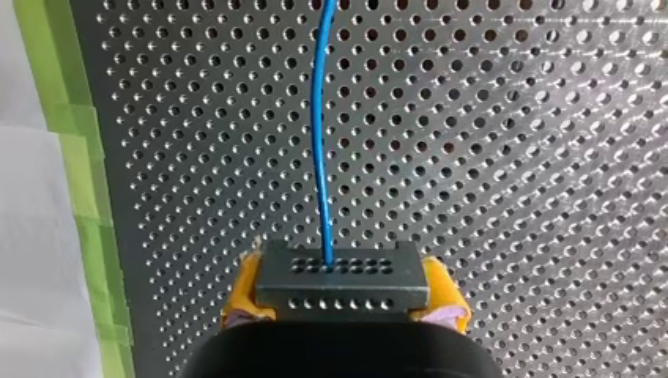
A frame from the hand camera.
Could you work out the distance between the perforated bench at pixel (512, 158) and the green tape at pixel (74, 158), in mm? 372 mm
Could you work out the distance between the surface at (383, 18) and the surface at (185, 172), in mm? 209 mm
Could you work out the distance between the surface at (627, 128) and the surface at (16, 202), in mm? 535 mm
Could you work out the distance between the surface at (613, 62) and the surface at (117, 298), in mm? 482 mm
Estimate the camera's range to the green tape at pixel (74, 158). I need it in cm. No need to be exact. 43 cm
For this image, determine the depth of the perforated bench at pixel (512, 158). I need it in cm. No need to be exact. 35 cm
